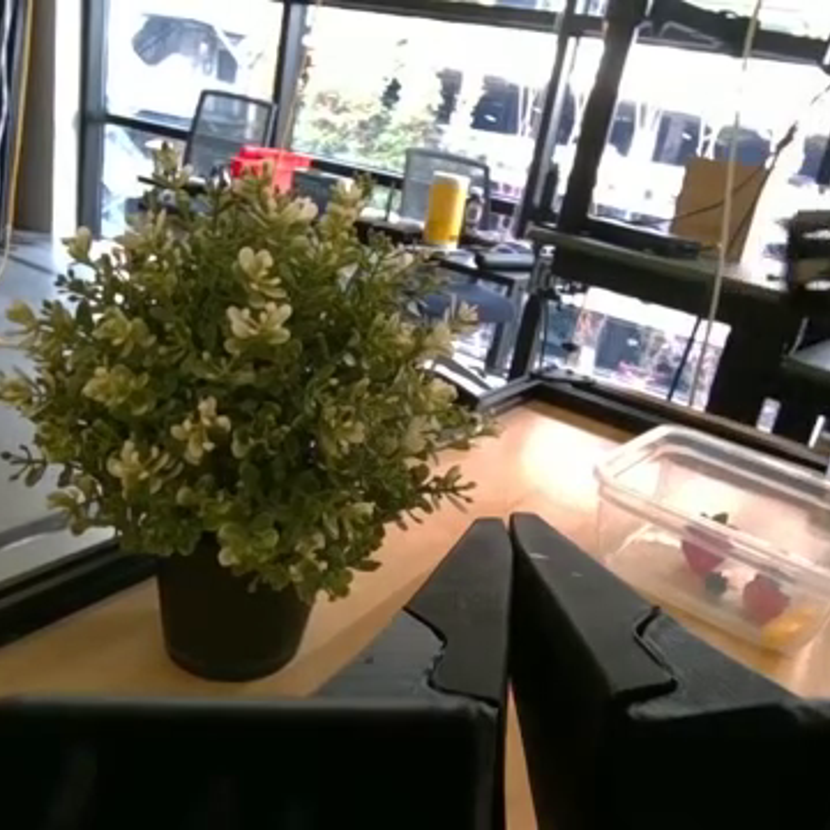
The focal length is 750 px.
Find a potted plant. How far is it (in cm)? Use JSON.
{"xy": [231, 395], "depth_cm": 24.7}
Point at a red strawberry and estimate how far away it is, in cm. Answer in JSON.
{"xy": [764, 600], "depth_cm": 43.0}
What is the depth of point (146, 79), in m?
4.049
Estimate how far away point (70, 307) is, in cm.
26.8
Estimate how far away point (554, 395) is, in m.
0.825
